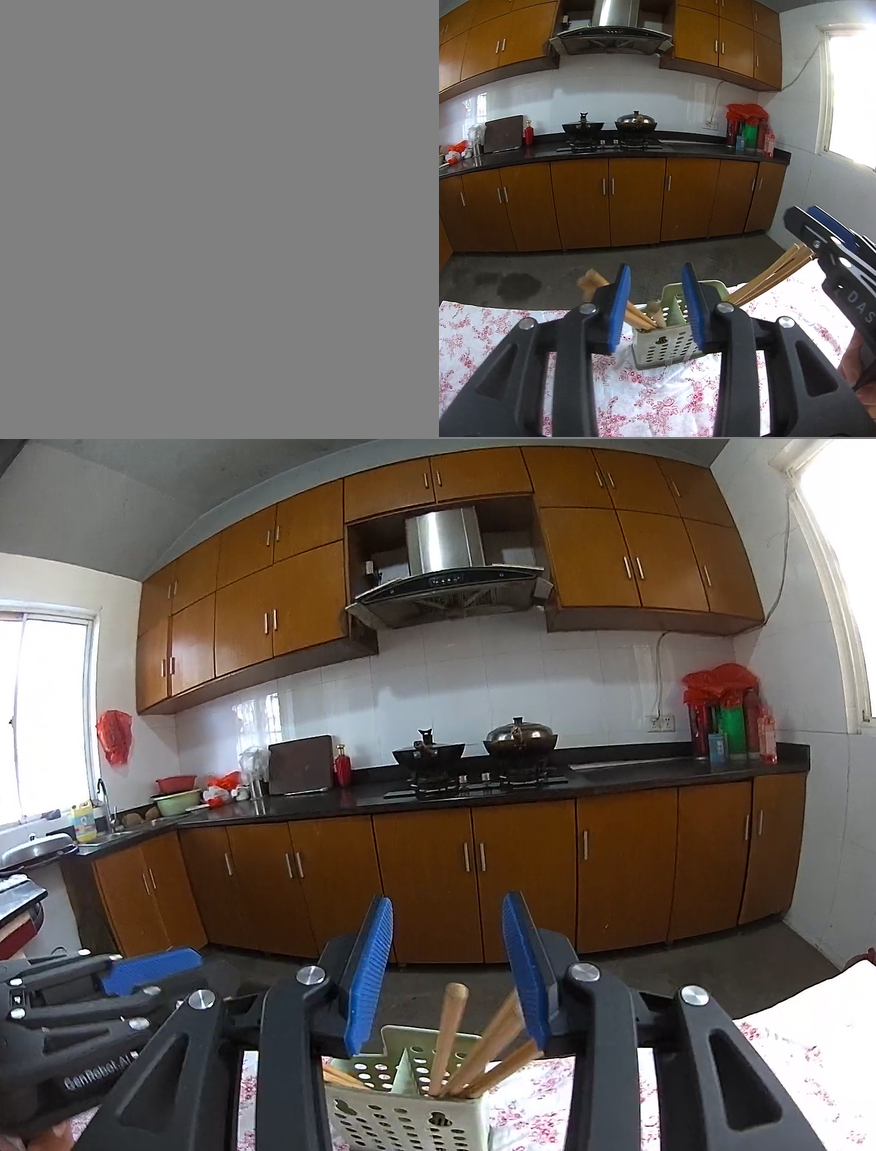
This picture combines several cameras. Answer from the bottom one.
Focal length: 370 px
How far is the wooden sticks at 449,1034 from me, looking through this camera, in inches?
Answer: 5.0 inches
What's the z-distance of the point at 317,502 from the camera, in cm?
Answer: 139.6 centimeters
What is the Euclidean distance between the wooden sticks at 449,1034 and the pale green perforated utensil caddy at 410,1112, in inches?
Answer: 4.8 inches
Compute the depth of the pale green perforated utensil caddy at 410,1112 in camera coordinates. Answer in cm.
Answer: 17.7 centimeters
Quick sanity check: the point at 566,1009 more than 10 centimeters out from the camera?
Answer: no
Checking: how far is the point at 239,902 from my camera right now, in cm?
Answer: 156.9 centimeters
